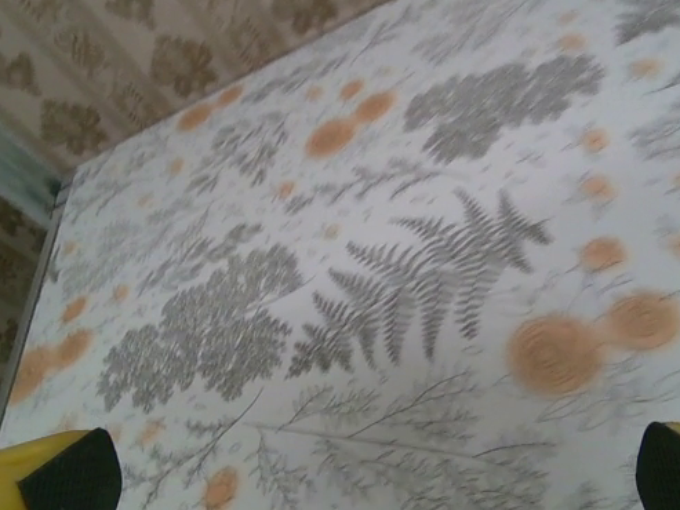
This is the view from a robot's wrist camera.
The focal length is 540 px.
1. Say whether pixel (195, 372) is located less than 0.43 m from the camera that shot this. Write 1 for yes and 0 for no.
1
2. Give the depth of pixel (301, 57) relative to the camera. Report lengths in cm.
About 50.3 cm.
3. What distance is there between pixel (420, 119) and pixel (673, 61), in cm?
Estimated: 15.8 cm.
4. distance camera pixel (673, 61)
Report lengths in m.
0.303 m or so.
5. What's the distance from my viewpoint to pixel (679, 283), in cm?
That's 22.9 cm.
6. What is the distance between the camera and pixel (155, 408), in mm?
Roughly 325 mm from the viewpoint.
